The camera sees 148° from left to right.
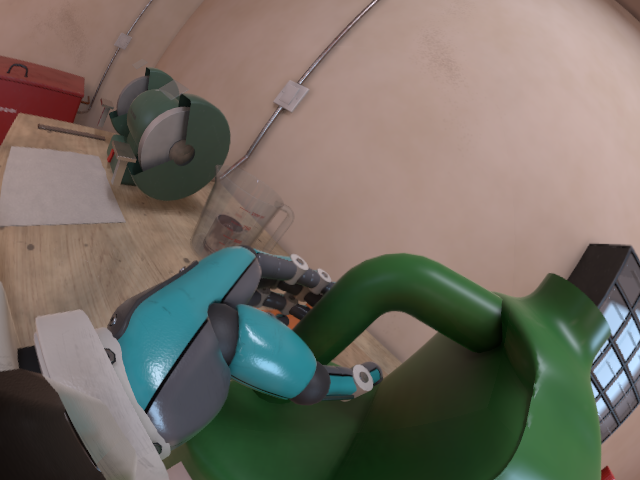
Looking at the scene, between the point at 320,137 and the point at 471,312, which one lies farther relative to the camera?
the point at 320,137

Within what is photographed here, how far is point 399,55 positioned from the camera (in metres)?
0.505

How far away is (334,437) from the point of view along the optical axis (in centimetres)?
9.4

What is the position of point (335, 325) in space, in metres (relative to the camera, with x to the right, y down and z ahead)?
(0.006, 0.033, 0.091)

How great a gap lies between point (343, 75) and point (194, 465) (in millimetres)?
751

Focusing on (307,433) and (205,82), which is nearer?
(307,433)

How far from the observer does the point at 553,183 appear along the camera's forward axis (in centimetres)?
37.1

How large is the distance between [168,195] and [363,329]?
418mm

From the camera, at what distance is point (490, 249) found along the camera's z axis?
1.453ft

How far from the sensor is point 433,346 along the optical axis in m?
0.119

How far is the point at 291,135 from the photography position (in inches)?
24.95

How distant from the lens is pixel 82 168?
0.302 meters

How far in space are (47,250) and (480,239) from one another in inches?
28.57

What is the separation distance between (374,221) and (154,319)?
53.4 cm

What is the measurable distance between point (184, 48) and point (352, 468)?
159.1cm

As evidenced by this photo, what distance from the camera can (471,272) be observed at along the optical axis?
46.1cm

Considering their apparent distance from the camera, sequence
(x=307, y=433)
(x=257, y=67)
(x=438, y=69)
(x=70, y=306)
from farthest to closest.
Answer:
(x=257, y=67) → (x=438, y=69) → (x=70, y=306) → (x=307, y=433)

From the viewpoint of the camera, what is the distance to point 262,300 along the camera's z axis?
0.121 m

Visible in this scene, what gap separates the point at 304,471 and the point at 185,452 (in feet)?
0.173

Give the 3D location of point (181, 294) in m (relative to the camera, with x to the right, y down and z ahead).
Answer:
(-0.032, 0.013, 0.050)

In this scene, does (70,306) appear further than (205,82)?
No

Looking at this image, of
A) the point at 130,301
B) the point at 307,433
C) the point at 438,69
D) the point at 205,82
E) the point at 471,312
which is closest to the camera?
the point at 130,301

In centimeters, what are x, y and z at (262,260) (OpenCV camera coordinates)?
(-2.2, 0.8, 9.2)
